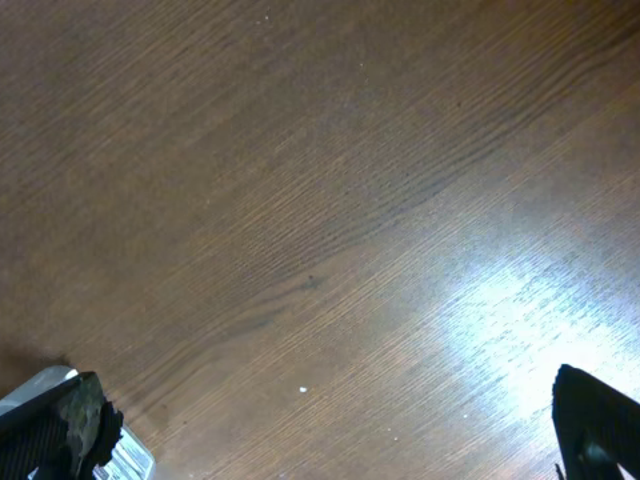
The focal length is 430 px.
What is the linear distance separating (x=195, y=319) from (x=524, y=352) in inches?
10.15

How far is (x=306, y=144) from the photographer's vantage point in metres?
0.309

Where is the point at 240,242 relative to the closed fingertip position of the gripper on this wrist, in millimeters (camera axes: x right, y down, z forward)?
(-55, -33, 217)

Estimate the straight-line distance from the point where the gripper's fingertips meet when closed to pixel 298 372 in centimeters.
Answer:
24.3

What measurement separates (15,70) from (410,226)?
0.959 feet

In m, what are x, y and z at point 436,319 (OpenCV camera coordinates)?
(0.090, 0.061, 0.335)

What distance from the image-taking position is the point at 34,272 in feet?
0.982

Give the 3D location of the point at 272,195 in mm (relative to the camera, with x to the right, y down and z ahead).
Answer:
(-34, -32, 310)

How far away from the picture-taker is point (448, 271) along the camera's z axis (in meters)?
0.331

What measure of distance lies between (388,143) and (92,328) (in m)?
0.253

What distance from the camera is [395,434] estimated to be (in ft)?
1.125

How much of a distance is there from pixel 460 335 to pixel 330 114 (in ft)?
0.641

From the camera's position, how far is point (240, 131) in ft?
0.993

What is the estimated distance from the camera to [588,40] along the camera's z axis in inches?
12.61

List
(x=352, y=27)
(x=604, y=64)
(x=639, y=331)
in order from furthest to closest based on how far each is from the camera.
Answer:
(x=639, y=331), (x=604, y=64), (x=352, y=27)

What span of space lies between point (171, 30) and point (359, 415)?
0.312 meters

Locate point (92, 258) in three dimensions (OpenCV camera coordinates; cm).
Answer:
(-16.1, 1.3, 30.2)

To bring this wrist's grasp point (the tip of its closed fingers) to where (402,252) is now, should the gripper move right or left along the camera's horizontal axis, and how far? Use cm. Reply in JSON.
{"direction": "right", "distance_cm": 6.3}

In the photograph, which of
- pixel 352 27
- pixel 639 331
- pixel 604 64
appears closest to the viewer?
pixel 352 27

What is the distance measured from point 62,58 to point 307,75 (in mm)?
165

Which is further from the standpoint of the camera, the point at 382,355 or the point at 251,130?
the point at 382,355

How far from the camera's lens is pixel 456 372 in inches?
13.45

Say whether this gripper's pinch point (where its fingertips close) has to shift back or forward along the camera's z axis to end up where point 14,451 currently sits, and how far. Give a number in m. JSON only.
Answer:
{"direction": "back", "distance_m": 0.031}

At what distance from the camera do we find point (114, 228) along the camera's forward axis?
301mm

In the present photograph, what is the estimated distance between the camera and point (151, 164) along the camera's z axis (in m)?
0.299

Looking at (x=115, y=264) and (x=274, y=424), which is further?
(x=274, y=424)

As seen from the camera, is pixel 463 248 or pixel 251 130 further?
pixel 463 248
